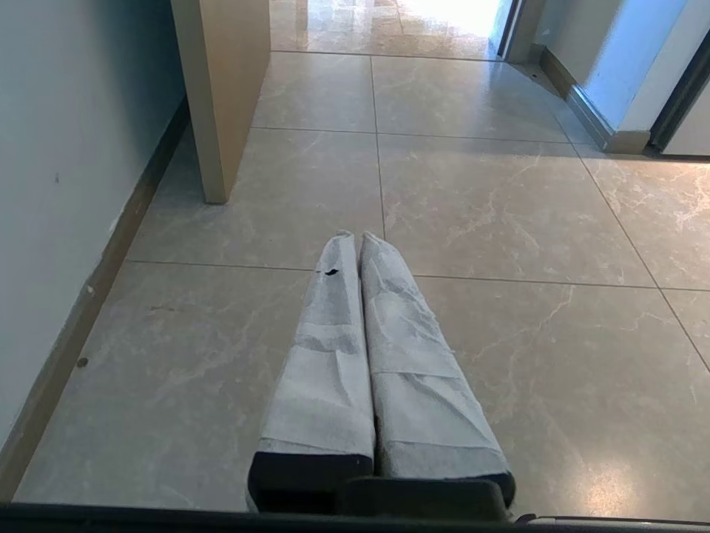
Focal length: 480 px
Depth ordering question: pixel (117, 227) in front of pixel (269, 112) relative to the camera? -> yes
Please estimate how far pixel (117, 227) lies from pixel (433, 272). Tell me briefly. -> Approximately 71.3 centimetres.
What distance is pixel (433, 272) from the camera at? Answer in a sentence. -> It's 110.3 centimetres away.
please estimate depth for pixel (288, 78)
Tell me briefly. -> 174.9 centimetres or so.
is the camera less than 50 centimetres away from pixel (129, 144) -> no
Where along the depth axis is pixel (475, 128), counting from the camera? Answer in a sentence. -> Its depth is about 158.3 centimetres.
